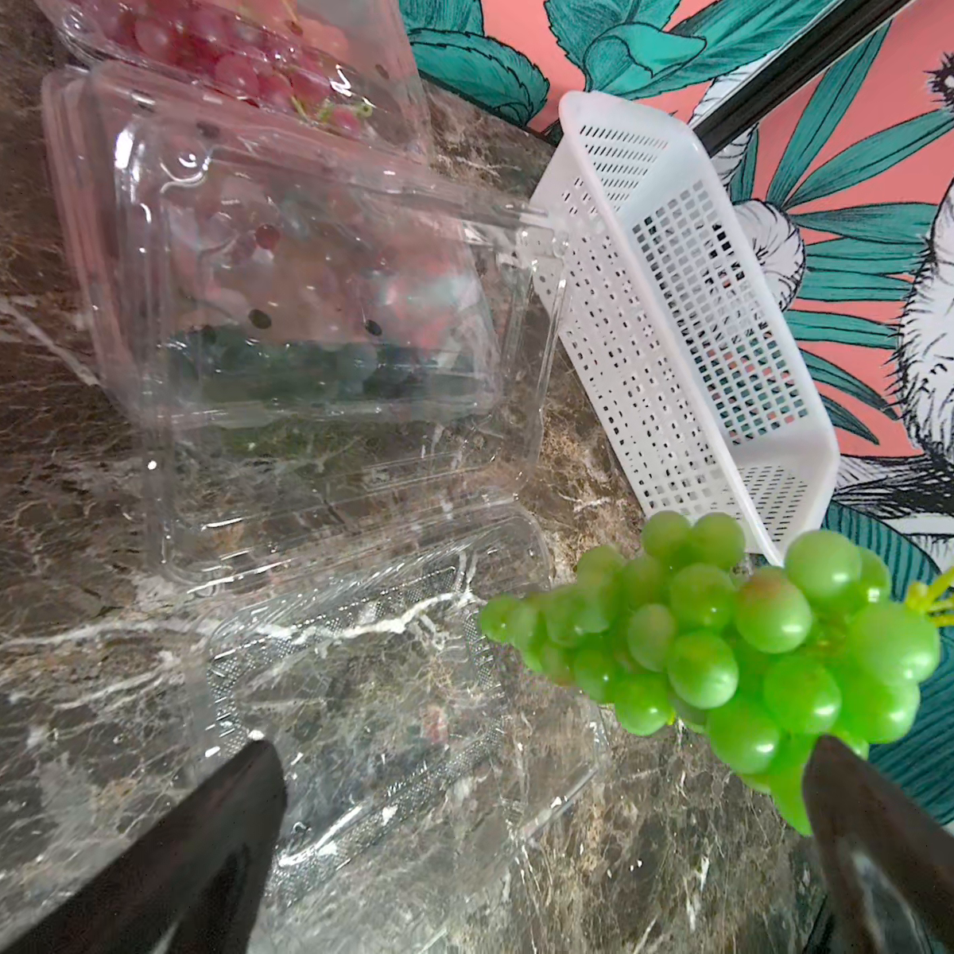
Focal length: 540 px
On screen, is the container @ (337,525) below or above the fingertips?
above

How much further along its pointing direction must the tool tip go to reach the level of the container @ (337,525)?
around 6.4 in

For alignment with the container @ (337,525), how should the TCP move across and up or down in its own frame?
left 3.9 in and down 2.3 in

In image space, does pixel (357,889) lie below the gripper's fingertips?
yes

